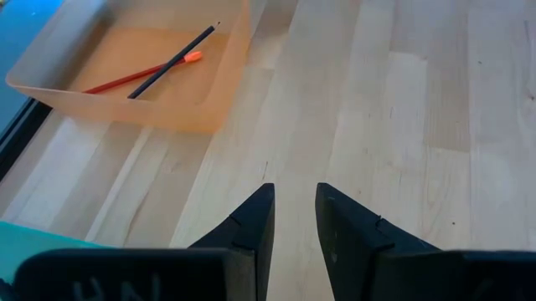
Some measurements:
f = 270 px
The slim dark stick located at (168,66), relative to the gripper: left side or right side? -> Left.
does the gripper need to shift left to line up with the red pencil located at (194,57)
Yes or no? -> Yes.
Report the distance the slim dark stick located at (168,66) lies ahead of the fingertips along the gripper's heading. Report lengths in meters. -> 0.294 m.
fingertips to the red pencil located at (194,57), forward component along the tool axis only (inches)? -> 12.0 in.
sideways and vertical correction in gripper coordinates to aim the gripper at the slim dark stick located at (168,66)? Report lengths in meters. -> Left: 0.151 m and up: 0.041 m.
